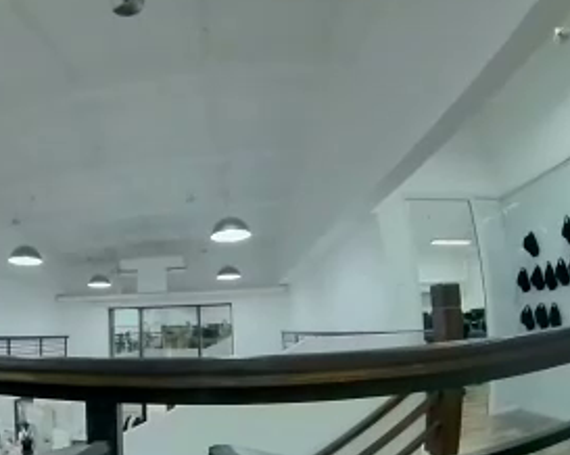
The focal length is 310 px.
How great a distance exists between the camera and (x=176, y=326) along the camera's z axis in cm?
636.6

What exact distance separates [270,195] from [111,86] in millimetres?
3195

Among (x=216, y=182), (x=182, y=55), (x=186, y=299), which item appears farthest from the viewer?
(x=186, y=299)

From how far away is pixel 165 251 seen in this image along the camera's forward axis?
635.8 centimetres

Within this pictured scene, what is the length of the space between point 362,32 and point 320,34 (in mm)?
497

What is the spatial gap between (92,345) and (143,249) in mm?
2662

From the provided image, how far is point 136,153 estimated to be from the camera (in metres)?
3.841

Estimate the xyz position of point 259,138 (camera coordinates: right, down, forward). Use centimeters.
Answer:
(-28.6, -114.0, 416.5)

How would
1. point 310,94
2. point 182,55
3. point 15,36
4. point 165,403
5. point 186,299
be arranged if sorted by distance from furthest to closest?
point 186,299 → point 310,94 → point 182,55 → point 15,36 → point 165,403

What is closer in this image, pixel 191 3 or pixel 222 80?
pixel 191 3

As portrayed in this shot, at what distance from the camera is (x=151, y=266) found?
6.131 m

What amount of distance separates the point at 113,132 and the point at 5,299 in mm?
4114

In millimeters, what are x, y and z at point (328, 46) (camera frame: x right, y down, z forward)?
(496, -1716, 3071)

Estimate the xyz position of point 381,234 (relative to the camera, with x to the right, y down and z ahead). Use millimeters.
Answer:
(991, 60, 3444)

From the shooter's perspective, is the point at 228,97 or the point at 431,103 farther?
the point at 228,97

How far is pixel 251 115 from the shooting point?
12.313 feet

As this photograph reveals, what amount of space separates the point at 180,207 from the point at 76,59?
127.38 inches

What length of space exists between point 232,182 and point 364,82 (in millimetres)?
2735

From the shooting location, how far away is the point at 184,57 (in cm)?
279.5

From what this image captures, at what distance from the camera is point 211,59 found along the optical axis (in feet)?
9.531

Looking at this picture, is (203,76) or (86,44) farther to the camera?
(203,76)

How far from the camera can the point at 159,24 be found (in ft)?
7.853

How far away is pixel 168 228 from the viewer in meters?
5.978
